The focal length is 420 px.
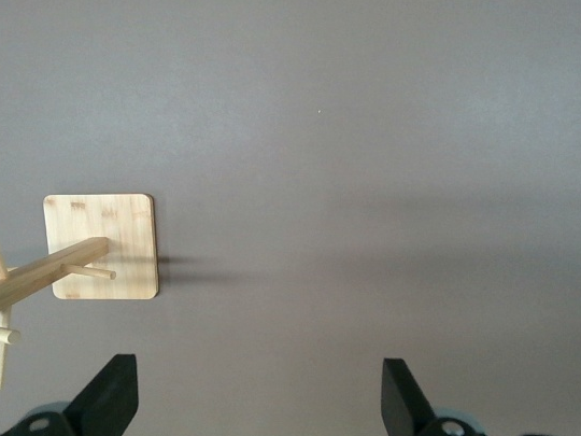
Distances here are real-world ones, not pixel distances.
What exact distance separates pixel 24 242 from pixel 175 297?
0.801 ft

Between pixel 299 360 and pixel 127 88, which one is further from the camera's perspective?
pixel 299 360

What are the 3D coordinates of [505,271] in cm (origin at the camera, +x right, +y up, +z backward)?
(32.2, -8.1, -62.4)

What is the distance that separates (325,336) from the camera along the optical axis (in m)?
0.642

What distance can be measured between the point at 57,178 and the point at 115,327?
243mm

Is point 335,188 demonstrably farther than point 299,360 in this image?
No

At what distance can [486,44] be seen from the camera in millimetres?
576

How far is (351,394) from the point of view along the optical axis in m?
0.656

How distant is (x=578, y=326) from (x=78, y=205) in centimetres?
77.6

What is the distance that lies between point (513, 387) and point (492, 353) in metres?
0.068

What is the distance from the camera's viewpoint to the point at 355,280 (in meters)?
0.628

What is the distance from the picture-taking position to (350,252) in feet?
2.039

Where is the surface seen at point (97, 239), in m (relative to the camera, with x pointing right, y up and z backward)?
(-0.278, -0.031, -0.594)

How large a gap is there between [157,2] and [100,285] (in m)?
0.415

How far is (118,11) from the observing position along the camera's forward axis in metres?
0.573

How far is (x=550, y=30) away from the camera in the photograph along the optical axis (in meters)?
0.573

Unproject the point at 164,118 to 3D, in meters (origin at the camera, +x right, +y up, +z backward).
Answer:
(-0.181, 0.141, -0.595)

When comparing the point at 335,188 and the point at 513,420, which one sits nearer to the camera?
the point at 335,188

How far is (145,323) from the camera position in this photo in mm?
642

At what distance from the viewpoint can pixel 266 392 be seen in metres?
0.657

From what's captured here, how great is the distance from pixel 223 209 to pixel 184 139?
115mm
